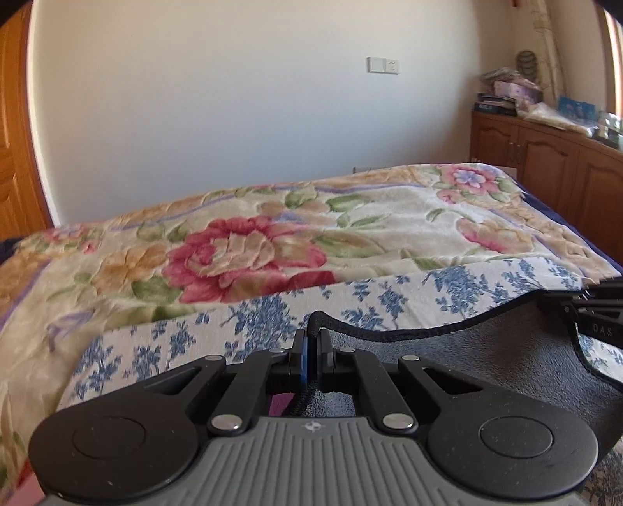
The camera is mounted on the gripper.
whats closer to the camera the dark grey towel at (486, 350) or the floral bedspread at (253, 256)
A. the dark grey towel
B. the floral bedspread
A. the dark grey towel
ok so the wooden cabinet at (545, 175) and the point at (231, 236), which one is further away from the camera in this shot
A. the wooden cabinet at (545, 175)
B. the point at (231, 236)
A. the wooden cabinet at (545, 175)
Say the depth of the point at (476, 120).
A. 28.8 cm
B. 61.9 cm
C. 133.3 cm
C. 133.3 cm
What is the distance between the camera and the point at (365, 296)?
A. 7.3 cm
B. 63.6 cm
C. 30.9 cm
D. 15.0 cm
C. 30.9 cm
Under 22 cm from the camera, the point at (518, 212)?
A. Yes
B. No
B. No
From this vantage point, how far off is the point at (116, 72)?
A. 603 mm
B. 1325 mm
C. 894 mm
C. 894 mm
